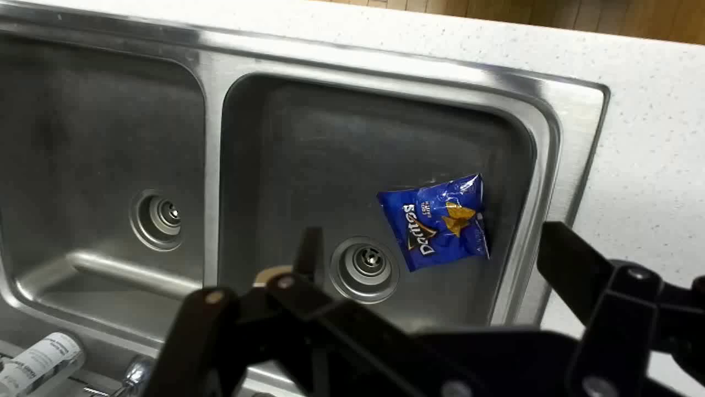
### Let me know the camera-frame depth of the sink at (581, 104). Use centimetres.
Roughly 38.0 centimetres.

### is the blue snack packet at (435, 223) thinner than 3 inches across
Nope.

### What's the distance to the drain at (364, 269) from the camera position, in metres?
Roughly 0.669 metres.

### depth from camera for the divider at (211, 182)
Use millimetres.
Roughly 512 millimetres.

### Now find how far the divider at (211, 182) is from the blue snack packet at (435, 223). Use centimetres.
Roughly 29.8 centimetres.

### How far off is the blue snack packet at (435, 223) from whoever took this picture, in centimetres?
Roughly 54.2 centimetres.

